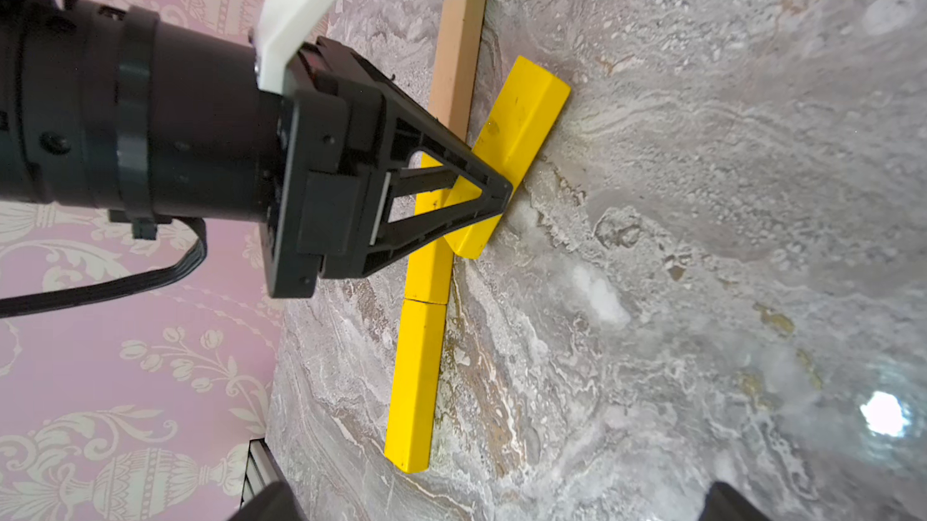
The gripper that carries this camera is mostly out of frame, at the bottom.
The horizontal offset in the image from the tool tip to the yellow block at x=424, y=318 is 4.2 centimeters to the left.
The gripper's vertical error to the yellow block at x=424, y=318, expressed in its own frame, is 4.7 centimeters down.
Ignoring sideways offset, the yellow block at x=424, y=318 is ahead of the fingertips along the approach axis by 14.5 centimeters.
